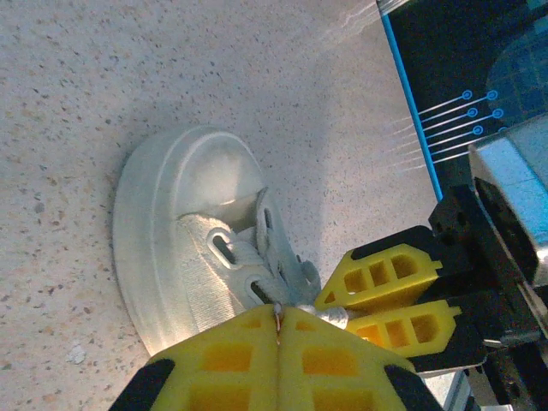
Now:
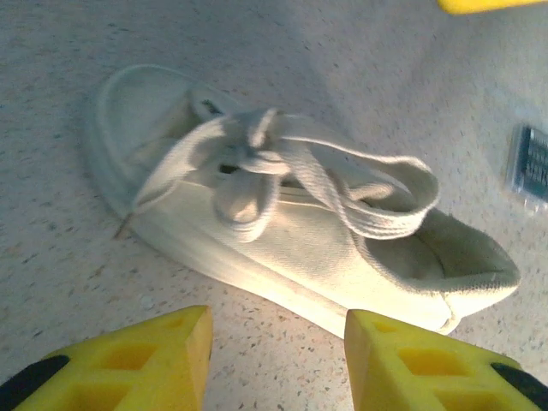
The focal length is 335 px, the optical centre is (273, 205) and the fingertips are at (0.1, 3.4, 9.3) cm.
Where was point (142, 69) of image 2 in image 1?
[239, 146]
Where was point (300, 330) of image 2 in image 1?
out of view
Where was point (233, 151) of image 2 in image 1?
[272, 278]
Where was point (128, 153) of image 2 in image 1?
[185, 212]
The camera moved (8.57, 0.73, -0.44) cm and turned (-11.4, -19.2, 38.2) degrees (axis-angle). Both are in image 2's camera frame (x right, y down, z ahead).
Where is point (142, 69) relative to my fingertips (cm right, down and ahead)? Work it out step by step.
Same point in image 1: (239, 146)
Lens distortion: small
Without the rotation = (239, 146) rotated by (11.4, 19.2, -38.2) degrees = (292, 77)
Shift in x = 292 - 142 = 150 px
Pixels from centre = 292 - 273 = 19 px
Depth = (focal length × move right - pixels from centre × move ahead) / shift = (335 × 8.57 - 19 × (-0.44)) / 150 = (2870.95 - (-8.36)) / 150 = 2879.31 / 150 = 19.2 cm
Right of the camera = (x - centre x) × depth / focal length = (142 - 273) × 19.2 / 335 = -7.5 cm
Down from the camera = (y - centre y) × depth / focal length = (69 - 205) × 19.2 / 335 = -7.8 cm
From the fingertips = (right, down, depth) - fingertips = (-7.5, -7.8, 19.2) - (0.1, 3.4, 9.3) = (-7.6, -11.2, 9.9) cm
Would the fingertips close on that exact spot? no
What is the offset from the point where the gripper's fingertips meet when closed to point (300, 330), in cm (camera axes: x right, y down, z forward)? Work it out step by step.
Same point in image 1: out of view, so can't triangulate
Depth ≈ 20.2 cm
Right of the camera = (x - centre x) × depth / focal length = (300 - 273) × 20.2 / 335 = 1.6 cm
Down from the camera = (y - centre y) × depth / focal length = (330 - 205) × 20.2 / 335 = 7.5 cm
From the fingertips = (right, down, depth) - fingertips = (1.6, 7.5, 20.2) - (0.1, 3.4, 9.3) = (1.5, 4.1, 10.9) cm
Would the fingertips close on that exact spot? no
